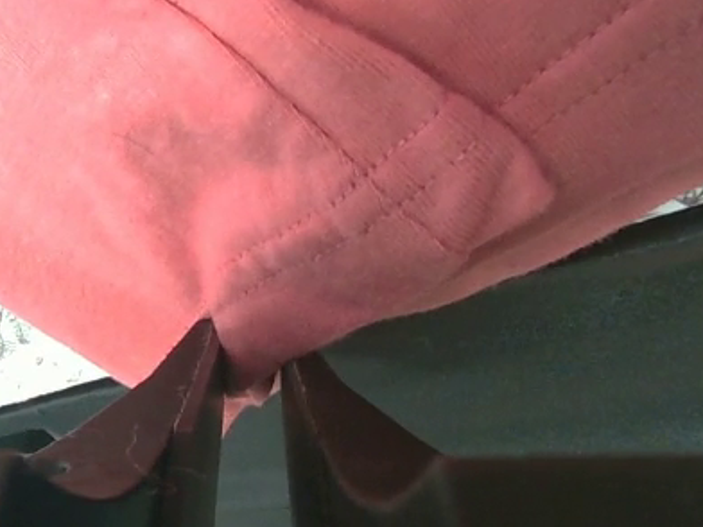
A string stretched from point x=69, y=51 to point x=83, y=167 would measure 2.3 cm.
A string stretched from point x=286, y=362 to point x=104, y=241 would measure 4.3 cm.
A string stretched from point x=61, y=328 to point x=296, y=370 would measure 6.8 cm.
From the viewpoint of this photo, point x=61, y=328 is 15.2 cm away.
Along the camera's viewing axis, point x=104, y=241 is 13.2 cm out.
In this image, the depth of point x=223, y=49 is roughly 9.7 cm.
